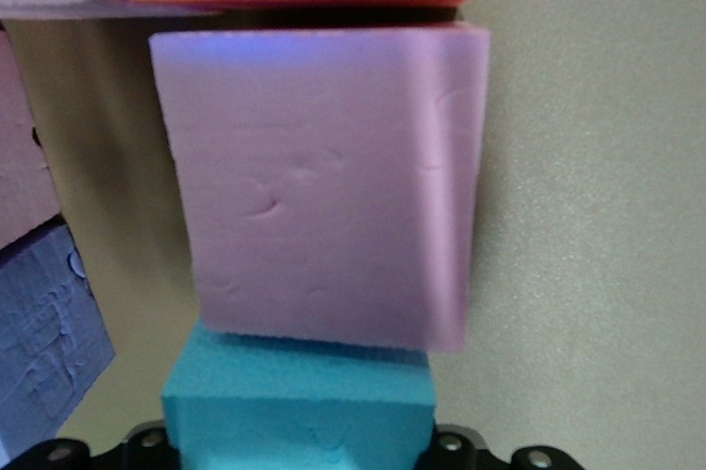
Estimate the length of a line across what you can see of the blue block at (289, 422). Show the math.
Actual span ≈ 5.9 cm
Endpoints: (166, 422), (434, 422)
Apparent span = 434 − 166 = 268 px
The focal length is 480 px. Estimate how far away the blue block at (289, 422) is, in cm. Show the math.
Distance = focal length × actual span / apparent span = 480 × 5.9 / 268 = 10.6 cm
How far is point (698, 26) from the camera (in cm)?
11.7
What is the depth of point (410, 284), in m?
0.095
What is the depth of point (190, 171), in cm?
9.2
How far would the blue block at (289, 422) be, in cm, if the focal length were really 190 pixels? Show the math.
Distance = focal length × actual span / apparent span = 190 × 5.9 / 268 = 4.2 cm
